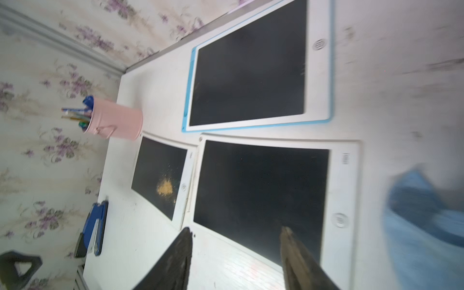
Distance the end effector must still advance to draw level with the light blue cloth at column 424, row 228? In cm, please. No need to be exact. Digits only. 3
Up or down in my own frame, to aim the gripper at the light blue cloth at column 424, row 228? down
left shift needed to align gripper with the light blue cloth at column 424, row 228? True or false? false
